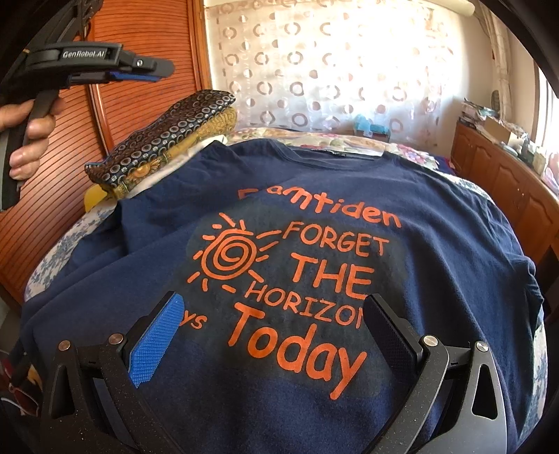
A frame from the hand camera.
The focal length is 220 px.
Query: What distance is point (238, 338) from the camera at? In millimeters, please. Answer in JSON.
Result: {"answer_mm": 125}
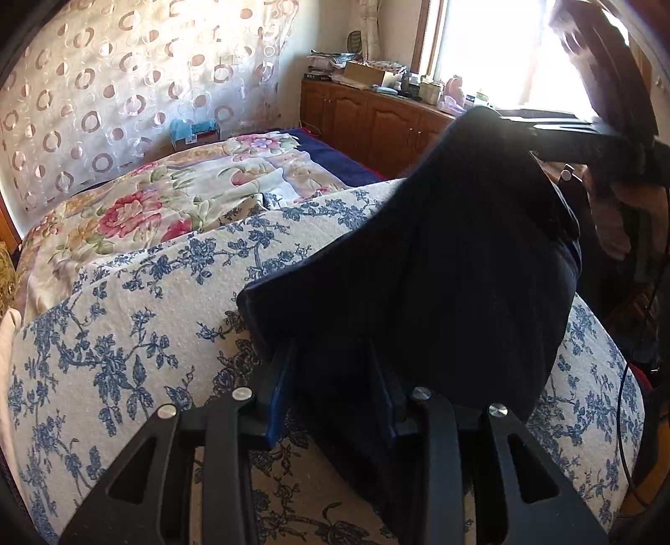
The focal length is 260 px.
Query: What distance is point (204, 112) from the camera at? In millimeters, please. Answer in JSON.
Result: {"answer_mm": 1322}
